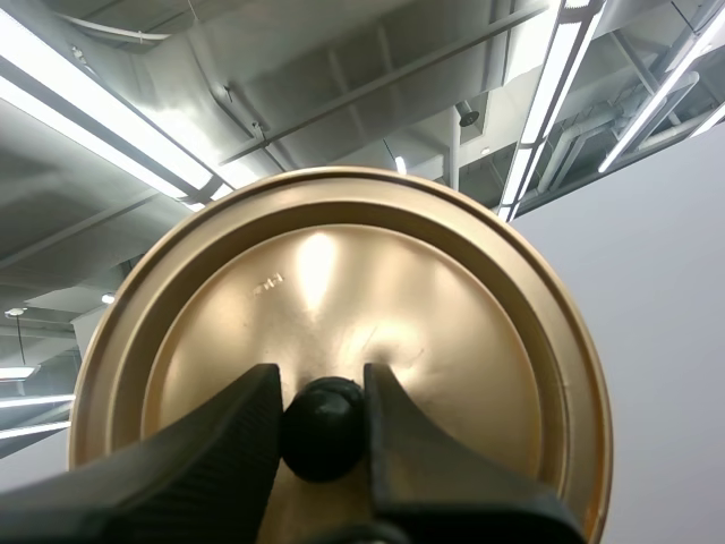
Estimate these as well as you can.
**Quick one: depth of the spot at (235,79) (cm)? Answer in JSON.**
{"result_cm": 174.5}

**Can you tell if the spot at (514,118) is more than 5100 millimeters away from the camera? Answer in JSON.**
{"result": false}

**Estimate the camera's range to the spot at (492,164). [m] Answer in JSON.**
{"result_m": 3.907}

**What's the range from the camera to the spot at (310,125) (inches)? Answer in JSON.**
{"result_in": 82.2}

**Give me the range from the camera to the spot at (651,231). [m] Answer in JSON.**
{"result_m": 0.361}

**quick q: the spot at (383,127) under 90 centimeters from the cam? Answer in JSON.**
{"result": false}

